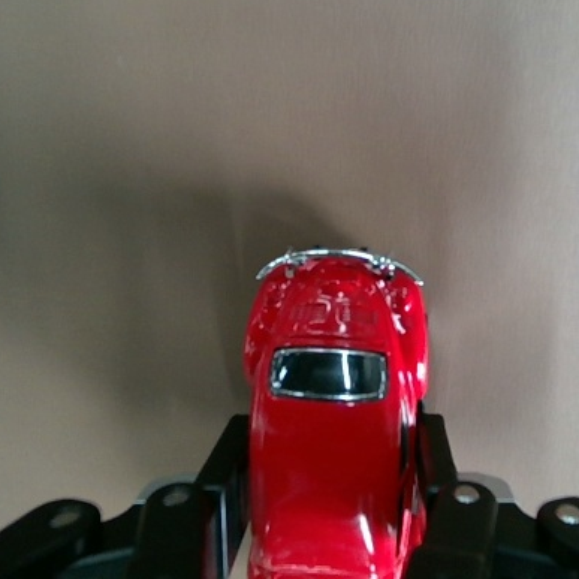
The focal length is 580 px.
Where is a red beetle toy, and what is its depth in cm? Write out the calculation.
Pixel: (332, 385)
Edges: (250, 413), (416, 413)
Apparent span = 416 − 250 = 166 px
Actual span ≈ 3.7 cm
Depth = focal length × actual span / apparent span = 580 × 3.7 / 166 = 12.9 cm
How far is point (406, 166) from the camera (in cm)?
14.2
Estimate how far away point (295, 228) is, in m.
0.150
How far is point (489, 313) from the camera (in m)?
0.147
